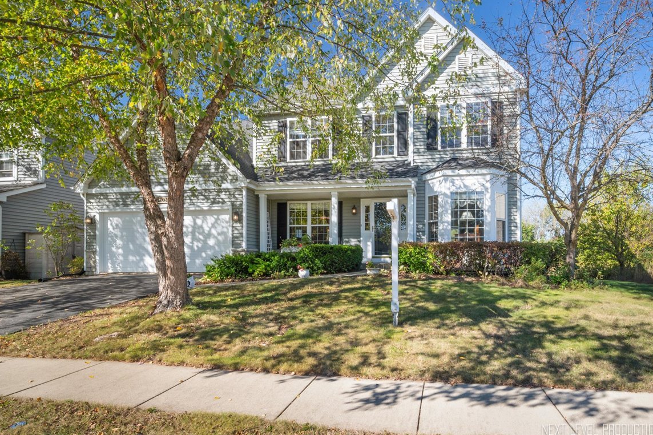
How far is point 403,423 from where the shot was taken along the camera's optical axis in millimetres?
3762

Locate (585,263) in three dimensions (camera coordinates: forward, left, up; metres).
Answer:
(13.07, -8.24, -1.46)

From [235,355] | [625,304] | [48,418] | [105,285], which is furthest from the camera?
[105,285]

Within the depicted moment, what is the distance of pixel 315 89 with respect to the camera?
8.68 m

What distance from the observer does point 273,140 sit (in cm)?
1058

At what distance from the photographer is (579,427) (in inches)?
143

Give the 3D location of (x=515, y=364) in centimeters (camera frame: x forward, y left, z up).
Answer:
(513, -236, -184)

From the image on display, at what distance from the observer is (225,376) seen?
512 centimetres

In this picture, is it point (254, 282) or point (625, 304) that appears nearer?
point (625, 304)

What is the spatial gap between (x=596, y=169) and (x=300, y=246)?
8.16m

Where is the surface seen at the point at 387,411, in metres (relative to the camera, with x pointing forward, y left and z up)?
(4.02, -0.60, -1.90)

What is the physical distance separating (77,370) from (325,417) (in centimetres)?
367

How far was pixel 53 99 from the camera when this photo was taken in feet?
25.6

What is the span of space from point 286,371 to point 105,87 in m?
7.42

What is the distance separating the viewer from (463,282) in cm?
961

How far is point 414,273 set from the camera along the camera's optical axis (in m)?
10.9

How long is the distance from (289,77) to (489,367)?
255 inches

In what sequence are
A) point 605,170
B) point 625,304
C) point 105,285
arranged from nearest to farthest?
point 625,304, point 605,170, point 105,285

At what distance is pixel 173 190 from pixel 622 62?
9.73 m

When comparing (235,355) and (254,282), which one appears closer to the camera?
(235,355)

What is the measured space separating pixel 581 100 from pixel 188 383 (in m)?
9.64

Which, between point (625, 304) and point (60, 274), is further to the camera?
point (60, 274)

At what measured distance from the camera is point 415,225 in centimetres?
1338
